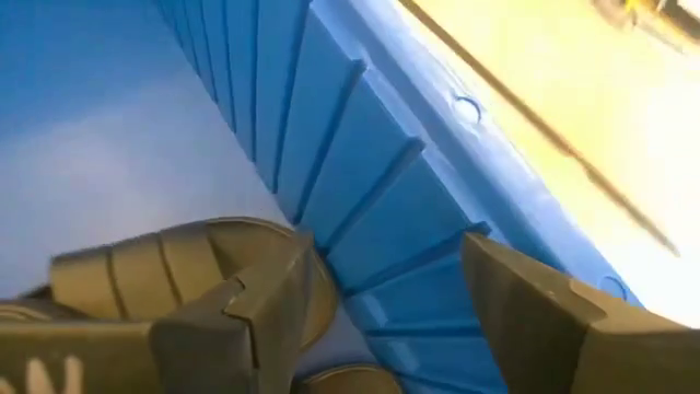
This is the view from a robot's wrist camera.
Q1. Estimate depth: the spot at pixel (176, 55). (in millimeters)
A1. about 310 millimetres

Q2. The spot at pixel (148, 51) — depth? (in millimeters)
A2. about 305 millimetres

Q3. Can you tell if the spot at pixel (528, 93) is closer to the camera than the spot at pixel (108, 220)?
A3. no

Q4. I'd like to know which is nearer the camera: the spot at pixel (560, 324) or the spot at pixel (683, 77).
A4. the spot at pixel (560, 324)

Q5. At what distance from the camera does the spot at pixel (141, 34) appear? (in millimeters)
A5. about 309 millimetres

